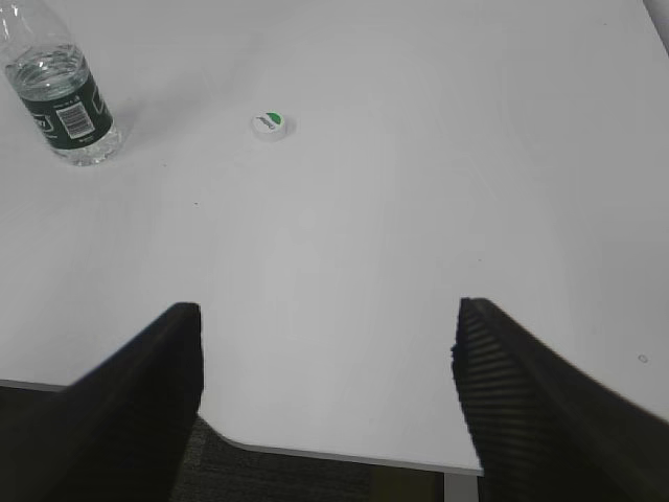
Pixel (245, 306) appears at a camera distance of 39 cm.
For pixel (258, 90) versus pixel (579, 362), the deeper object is pixel (258, 90).
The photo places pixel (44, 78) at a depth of 40 cm.
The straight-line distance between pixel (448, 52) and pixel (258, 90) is 22 cm.
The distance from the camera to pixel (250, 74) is 55 cm.
